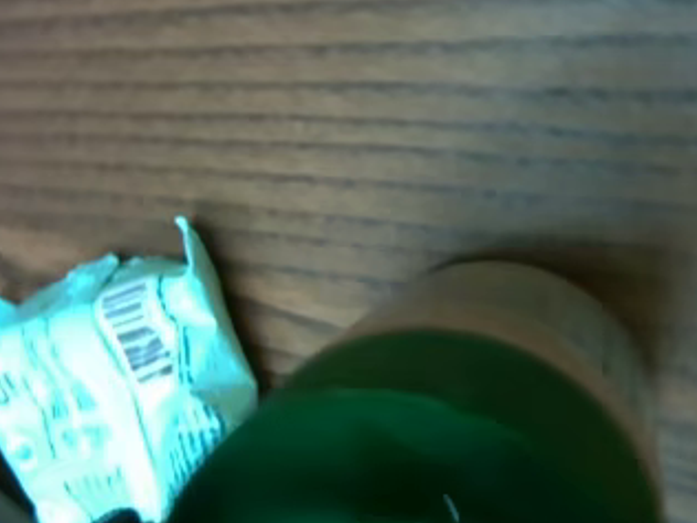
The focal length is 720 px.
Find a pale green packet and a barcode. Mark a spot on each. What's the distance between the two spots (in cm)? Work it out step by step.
Pale green packet: pixel (100, 367), depth ≈ 17.0 cm
Barcode: pixel (124, 301), depth ≈ 16.4 cm
Difference across the image ≈ 1.8 cm
Depth difference = 17.0 - 16.4 = 0.6 cm
Straight-line distance = sqrt(difference across the image^2 + depth difference^2) = sqrt(1.8^2 + 0.6^2) = 1.9 cm
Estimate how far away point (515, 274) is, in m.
0.150
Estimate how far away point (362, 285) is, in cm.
17.0
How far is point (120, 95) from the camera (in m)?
0.176
